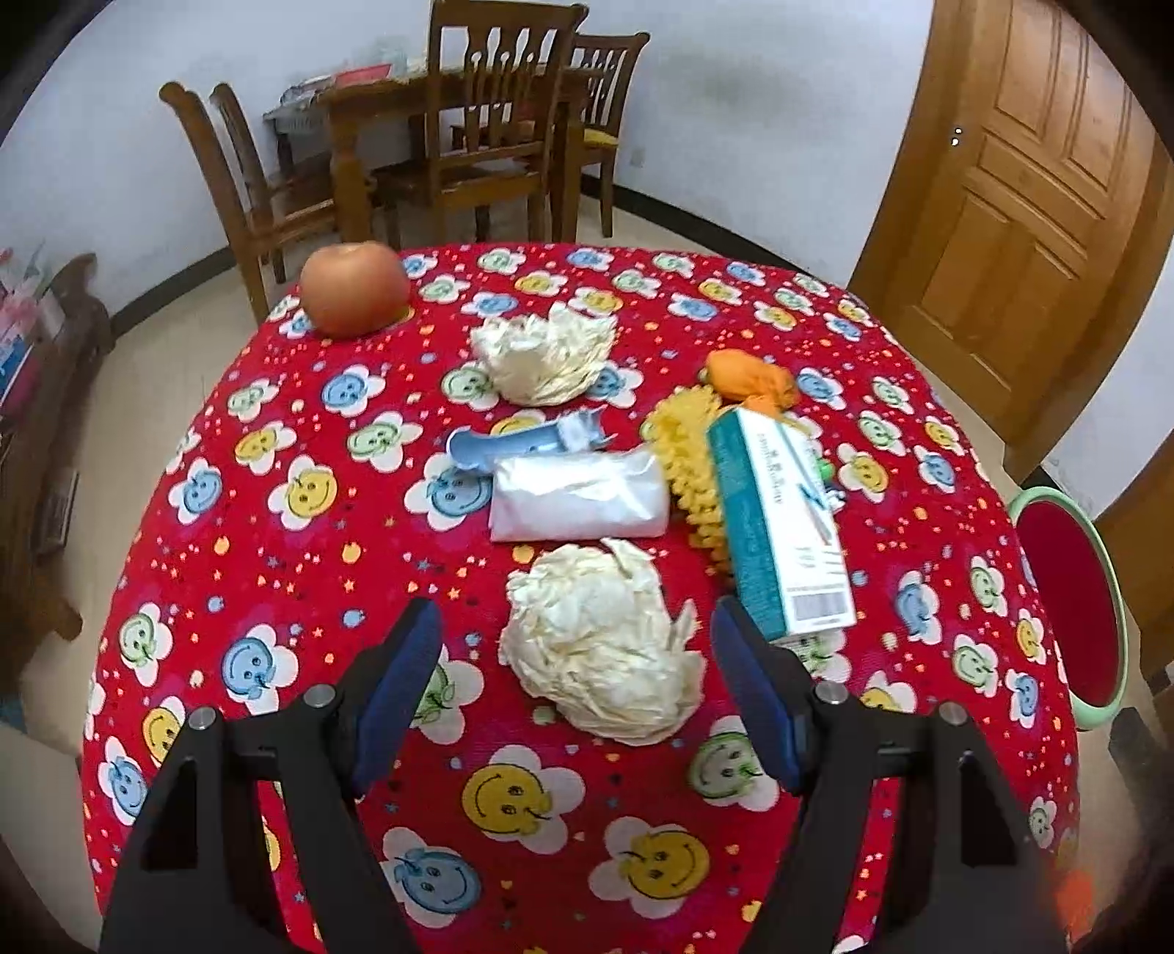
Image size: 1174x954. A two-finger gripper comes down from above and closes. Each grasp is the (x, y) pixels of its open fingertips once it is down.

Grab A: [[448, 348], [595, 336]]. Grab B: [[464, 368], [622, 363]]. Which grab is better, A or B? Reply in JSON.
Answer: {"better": "B", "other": "slips"}

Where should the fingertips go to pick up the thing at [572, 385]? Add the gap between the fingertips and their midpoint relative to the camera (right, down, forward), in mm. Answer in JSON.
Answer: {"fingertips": [[462, 365], [623, 382]], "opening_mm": 85, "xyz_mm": [-21, -58, 227]}

